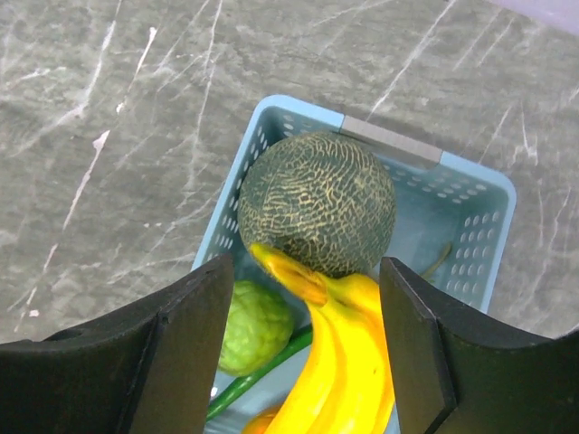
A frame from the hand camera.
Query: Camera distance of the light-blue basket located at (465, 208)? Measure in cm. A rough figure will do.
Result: 35 centimeters
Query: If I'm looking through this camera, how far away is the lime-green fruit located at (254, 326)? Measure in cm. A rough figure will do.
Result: 29 centimeters
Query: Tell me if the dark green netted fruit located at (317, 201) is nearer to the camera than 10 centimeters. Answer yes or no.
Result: no
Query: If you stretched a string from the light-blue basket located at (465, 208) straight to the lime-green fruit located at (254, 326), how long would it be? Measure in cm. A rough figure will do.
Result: 22 centimeters
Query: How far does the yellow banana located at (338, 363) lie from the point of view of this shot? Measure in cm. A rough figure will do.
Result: 26 centimeters
